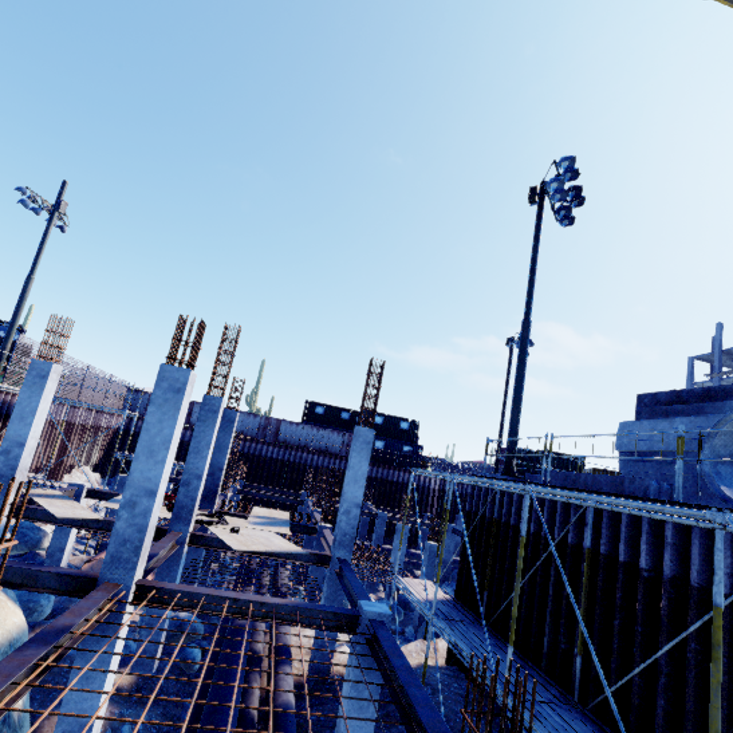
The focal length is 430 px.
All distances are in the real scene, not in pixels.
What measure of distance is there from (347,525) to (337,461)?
81.6 ft

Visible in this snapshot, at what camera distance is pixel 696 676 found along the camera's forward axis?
6.36 metres

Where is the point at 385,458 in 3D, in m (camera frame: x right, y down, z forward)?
(1.79, 9.08, 41.41)

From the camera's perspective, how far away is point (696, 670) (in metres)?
6.38

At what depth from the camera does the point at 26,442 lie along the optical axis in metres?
12.2

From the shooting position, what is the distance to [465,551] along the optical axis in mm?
14454

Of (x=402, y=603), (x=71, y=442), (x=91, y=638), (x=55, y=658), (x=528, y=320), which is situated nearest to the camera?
(x=55, y=658)

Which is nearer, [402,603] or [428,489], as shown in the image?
[402,603]

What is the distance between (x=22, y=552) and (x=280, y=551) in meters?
13.0

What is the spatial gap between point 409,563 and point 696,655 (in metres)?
26.2

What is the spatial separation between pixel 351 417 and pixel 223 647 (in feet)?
118

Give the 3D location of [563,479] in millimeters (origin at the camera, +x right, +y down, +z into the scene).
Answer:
(5725, 3306, 12453)

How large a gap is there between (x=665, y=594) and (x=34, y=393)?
52.4 feet

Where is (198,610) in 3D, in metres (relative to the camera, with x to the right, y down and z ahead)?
(-3.24, 4.72, 8.09)

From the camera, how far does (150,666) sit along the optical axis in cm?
1171

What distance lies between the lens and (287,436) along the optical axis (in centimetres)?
3786

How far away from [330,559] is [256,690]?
4.07 m

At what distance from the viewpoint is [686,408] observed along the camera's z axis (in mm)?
11979

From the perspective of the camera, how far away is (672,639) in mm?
6884

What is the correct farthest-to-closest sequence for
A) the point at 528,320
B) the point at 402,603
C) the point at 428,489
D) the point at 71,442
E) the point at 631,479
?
the point at 428,489 > the point at 71,442 > the point at 402,603 > the point at 528,320 > the point at 631,479

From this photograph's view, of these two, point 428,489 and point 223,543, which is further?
point 428,489

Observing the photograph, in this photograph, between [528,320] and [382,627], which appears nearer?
[382,627]

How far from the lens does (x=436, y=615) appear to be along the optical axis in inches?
474
